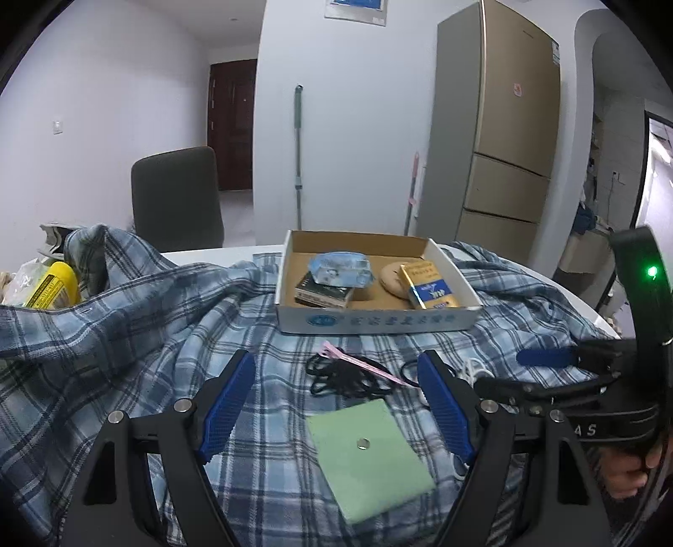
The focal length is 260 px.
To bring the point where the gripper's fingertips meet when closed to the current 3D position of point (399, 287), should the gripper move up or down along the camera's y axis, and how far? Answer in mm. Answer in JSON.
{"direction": "up", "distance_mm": 30}

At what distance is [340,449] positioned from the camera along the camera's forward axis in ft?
0.543

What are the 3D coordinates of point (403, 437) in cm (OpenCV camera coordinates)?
(5.3, 12.2, 17.4)

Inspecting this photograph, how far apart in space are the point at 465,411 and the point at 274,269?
33.9 cm

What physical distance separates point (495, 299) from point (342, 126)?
46.89 inches

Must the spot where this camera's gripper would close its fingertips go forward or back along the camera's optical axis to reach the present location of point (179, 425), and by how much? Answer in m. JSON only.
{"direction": "back", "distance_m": 0.070}

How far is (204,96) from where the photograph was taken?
269.9 cm

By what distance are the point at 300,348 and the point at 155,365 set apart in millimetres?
149

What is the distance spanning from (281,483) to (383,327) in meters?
0.190

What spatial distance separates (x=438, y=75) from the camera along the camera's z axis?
0.977m

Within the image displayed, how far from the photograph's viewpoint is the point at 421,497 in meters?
0.130

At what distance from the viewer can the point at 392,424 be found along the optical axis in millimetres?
187

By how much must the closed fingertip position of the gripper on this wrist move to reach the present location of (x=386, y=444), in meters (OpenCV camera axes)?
(0.039, 0.089, 0.038)

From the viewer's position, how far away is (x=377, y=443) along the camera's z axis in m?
0.170

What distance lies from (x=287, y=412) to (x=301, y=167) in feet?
4.305

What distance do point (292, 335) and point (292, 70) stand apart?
134.4 centimetres

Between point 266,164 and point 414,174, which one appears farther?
point 266,164

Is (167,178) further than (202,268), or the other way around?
(167,178)

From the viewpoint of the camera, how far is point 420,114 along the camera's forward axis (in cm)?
114.9

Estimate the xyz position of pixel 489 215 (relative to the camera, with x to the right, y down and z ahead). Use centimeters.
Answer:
(69.1, -30.7, 98.7)

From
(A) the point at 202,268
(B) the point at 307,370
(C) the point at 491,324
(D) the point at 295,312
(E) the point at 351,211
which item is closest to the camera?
(B) the point at 307,370

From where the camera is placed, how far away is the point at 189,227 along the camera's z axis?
92.4 centimetres

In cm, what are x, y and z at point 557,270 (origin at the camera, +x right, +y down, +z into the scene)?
(162.9, -10.0, 138.7)

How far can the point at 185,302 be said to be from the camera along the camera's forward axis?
0.244m

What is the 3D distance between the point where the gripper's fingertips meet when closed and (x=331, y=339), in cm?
14.7

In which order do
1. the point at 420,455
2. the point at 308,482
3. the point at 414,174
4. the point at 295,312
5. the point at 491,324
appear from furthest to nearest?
the point at 414,174
the point at 491,324
the point at 295,312
the point at 420,455
the point at 308,482

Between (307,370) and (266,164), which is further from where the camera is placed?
(266,164)
